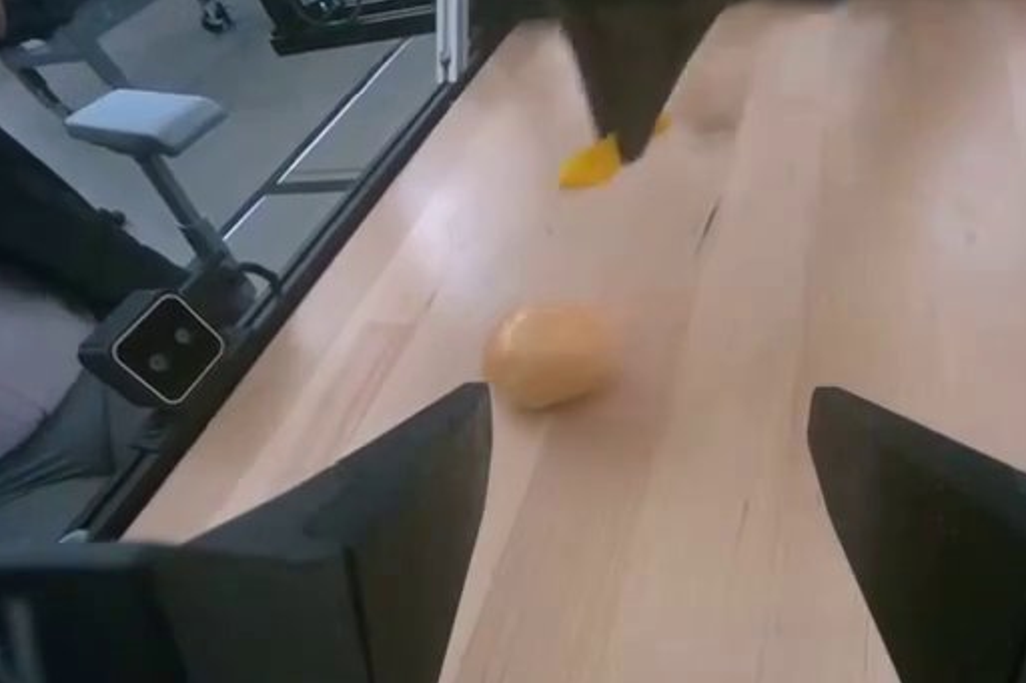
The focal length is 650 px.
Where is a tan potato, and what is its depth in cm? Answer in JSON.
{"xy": [548, 349], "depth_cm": 26.5}
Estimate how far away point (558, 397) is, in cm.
27.5
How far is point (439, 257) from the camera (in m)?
0.38
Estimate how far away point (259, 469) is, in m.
0.30
